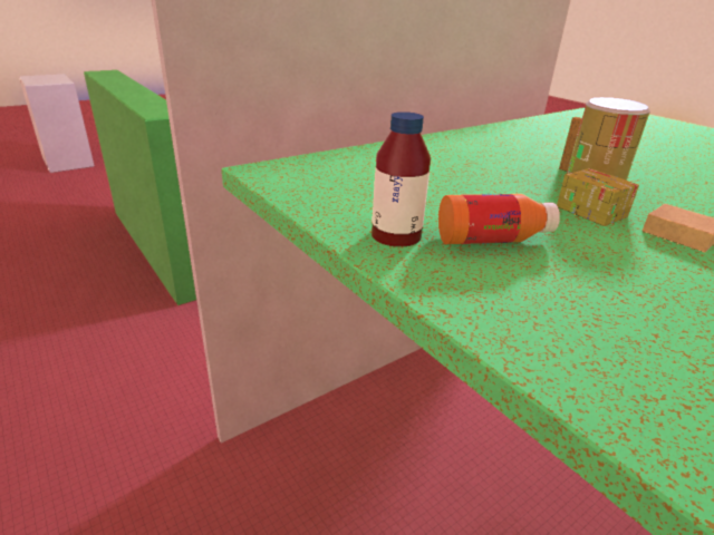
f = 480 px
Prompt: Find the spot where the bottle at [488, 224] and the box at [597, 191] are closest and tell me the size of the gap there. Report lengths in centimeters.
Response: 7.9cm.

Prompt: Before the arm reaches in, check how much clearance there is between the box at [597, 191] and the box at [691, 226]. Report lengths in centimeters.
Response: 2.6cm.

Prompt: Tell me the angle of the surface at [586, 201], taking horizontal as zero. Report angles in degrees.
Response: 90 degrees.

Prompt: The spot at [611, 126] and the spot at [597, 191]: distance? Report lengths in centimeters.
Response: 10.3cm.

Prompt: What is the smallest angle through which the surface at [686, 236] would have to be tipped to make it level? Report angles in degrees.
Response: 90 degrees.

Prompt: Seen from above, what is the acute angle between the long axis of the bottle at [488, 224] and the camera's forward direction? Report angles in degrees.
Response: 80 degrees.

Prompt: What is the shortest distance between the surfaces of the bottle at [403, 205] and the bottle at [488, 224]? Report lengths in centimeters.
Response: 1.9cm.

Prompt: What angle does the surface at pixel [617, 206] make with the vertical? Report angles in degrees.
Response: 0 degrees.

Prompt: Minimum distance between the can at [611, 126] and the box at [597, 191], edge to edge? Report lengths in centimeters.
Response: 2.4cm.

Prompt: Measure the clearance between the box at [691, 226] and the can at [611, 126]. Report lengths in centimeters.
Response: 7.3cm.

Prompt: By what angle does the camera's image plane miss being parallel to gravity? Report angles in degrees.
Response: 30 degrees.

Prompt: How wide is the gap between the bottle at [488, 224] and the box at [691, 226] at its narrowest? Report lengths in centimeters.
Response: 12.0cm.

